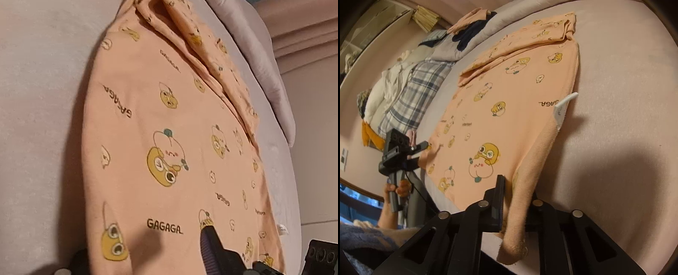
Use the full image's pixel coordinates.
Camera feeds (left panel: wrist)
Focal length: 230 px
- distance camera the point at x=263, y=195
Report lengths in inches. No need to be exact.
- 14 inches
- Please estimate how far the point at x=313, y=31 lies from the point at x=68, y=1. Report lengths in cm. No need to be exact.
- 165 centimetres
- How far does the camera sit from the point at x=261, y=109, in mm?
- 642 millimetres
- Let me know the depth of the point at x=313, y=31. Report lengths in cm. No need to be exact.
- 122 centimetres
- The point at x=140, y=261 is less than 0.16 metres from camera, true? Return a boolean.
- true
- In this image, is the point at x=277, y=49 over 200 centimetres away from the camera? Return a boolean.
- false
